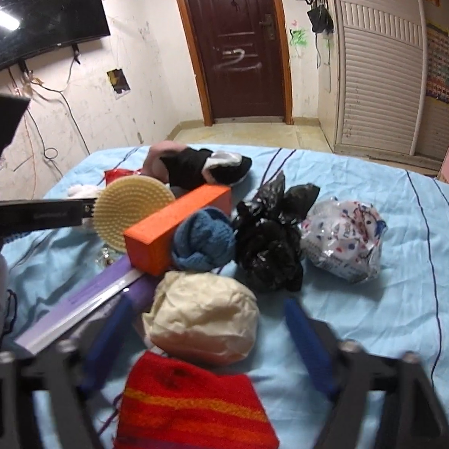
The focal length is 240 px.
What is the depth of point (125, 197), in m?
0.18
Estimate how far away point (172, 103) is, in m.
2.11
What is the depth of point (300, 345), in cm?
8.7
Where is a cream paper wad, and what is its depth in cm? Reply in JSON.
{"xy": [202, 319], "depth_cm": 10.1}
